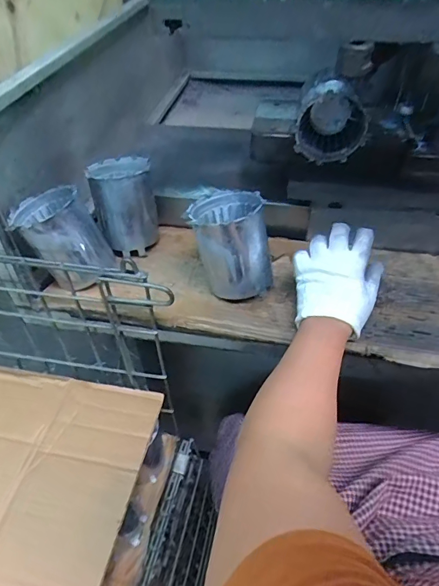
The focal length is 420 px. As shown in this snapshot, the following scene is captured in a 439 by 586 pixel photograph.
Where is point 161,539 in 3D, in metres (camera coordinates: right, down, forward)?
(-0.091, 0.386, 0.656)

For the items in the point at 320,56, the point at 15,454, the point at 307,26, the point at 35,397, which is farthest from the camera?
the point at 35,397

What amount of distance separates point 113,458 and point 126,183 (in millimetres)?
371

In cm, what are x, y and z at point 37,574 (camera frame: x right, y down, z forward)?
(-20.8, 32.1, 47.6)

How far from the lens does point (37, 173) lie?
1.974ft

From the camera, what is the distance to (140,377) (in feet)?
2.06

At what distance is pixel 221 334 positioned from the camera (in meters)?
0.53

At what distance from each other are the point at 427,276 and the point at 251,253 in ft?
0.84

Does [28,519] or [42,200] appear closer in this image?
[28,519]

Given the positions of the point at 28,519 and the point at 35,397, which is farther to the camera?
the point at 35,397

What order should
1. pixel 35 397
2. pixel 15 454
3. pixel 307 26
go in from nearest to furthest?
pixel 307 26 < pixel 15 454 < pixel 35 397

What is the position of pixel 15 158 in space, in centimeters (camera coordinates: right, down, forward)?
(-26.7, -17.6, 54.8)

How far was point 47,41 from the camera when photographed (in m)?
1.37

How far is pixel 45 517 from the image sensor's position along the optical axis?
51.3 cm

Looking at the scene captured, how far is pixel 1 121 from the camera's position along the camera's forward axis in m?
0.50

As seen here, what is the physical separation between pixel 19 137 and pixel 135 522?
554mm

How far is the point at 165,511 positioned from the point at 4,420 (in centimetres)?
29.2

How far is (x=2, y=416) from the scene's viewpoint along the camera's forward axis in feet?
1.98

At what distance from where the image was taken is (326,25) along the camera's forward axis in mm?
391

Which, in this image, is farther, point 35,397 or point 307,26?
point 35,397

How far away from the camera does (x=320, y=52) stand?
484 millimetres

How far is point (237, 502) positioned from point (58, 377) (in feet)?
1.56

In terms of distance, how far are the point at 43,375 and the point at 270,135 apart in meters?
0.49
